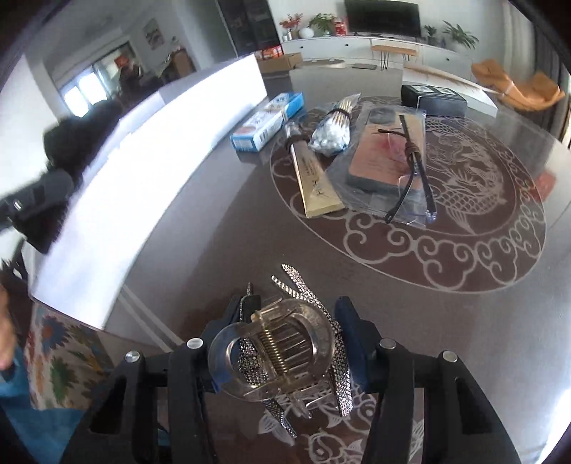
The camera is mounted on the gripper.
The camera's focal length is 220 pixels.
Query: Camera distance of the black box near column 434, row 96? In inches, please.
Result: 9 in
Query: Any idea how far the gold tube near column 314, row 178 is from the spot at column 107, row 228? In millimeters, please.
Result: 218 mm
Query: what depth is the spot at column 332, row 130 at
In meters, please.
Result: 0.19 m
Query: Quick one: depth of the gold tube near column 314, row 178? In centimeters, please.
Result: 18 cm
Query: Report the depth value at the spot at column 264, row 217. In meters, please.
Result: 0.18 m
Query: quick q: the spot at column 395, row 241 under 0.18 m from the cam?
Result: Yes
